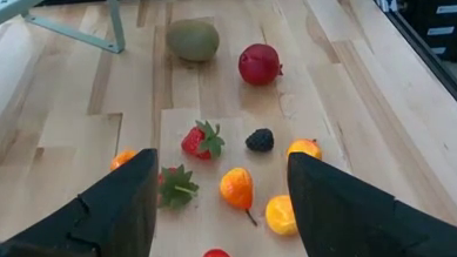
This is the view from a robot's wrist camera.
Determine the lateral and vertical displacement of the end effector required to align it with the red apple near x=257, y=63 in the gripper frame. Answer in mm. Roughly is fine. right by 65 millimetres / down by 52 millimetres
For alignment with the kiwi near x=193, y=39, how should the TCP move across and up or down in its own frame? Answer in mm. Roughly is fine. left by 6 millimetres / down by 34 millimetres
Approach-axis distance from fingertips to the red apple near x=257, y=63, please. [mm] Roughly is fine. 315 millimetres
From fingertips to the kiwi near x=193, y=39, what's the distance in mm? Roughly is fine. 369 millimetres
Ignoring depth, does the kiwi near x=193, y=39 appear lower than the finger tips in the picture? no
